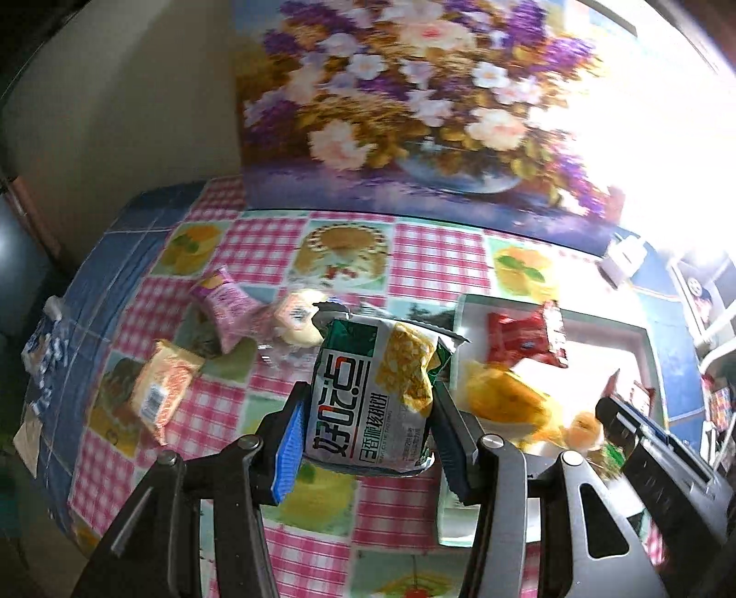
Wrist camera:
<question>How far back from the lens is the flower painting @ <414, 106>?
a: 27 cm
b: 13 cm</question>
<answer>a</answer>
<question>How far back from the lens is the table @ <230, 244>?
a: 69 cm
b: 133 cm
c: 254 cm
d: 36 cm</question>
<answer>d</answer>
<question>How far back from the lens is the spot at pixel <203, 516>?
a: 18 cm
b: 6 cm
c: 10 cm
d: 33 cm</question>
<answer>a</answer>
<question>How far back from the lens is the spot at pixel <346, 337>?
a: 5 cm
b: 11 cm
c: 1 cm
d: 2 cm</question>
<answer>b</answer>
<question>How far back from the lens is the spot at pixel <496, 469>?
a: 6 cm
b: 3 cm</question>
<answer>a</answer>
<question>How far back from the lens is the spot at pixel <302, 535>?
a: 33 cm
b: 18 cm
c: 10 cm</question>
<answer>b</answer>
